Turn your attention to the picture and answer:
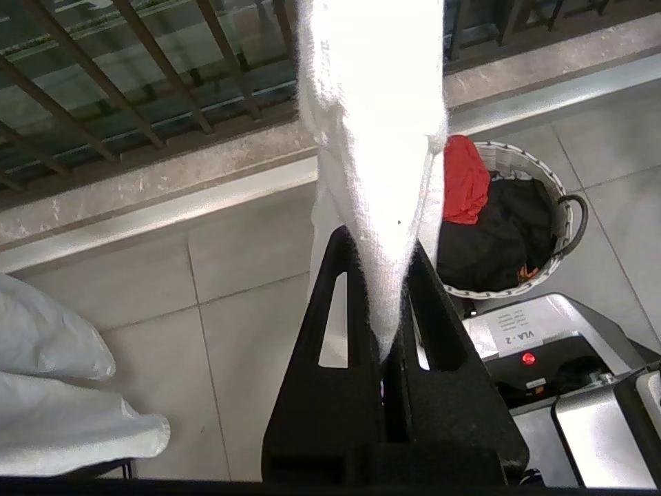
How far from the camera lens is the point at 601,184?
4.128 ft

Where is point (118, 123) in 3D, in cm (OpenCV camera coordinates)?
(-50.5, -29.6, 106.3)

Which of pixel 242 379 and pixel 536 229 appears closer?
pixel 536 229

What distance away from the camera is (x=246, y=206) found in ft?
4.527

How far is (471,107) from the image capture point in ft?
3.751

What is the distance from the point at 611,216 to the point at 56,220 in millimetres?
1499

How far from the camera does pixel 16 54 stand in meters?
0.838

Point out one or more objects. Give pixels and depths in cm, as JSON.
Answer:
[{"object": "laundry basket", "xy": [538, 206], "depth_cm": 95.2}, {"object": "red cloth", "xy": [465, 179], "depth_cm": 95.6}, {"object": "black garment", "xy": [496, 235], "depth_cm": 95.9}]

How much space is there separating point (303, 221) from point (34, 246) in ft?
2.561

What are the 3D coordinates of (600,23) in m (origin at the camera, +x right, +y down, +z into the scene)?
(0.653, -0.544, 1.075)

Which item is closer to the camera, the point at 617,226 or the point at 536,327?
the point at 536,327

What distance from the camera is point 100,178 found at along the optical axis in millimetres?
1170

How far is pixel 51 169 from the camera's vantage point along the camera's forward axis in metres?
1.125

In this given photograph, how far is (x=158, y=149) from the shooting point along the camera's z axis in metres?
1.154

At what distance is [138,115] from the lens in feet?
3.459

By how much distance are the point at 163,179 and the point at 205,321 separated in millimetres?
426

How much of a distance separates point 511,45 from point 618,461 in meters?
1.034
